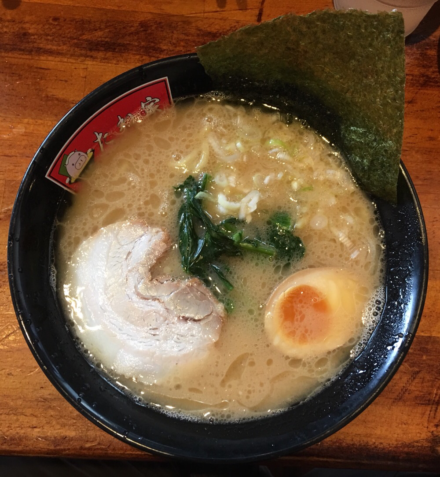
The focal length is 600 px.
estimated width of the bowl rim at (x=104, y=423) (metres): 0.19
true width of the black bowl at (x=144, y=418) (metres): 0.20
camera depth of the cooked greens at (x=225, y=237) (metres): 0.33
